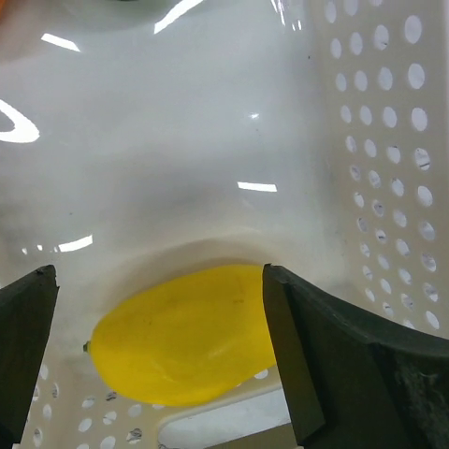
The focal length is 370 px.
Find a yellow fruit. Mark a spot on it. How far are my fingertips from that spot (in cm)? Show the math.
Where the fingertips would meet: at (161, 275), depth ≈ 14.9 cm
Yellow fruit: at (180, 343), depth ≈ 17.7 cm
Forward = object depth - fingertip depth = 17.7 - 14.9 = 2.8 cm
Right of the fingertips ≈ 0.8 cm
Down from the fingertips ≈ 3.7 cm
Total distance = sqrt(forward^2 + right^2 + down^2) = sqrt(2.8^2 + 0.8^2 + 3.7^2) = 4.7 cm
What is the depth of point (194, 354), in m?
0.177
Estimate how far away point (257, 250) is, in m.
0.216
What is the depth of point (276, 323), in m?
0.131
